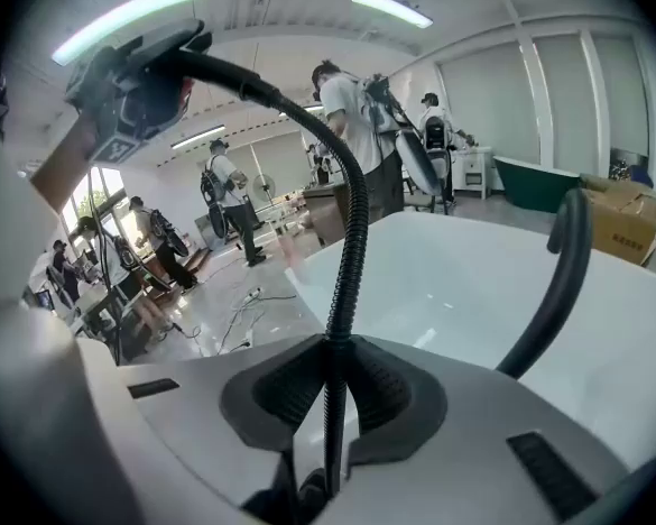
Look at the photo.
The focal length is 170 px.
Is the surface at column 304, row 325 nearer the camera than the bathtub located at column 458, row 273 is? no
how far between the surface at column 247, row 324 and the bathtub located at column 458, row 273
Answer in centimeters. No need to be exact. approximately 156 centimeters
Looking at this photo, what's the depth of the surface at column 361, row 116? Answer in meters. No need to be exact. approximately 0.78 meters
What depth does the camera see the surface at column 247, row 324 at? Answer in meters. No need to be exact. approximately 1.37 meters
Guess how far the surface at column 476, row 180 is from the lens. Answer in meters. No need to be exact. approximately 1.95 meters
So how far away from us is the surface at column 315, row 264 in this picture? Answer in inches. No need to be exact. approximately 29 inches
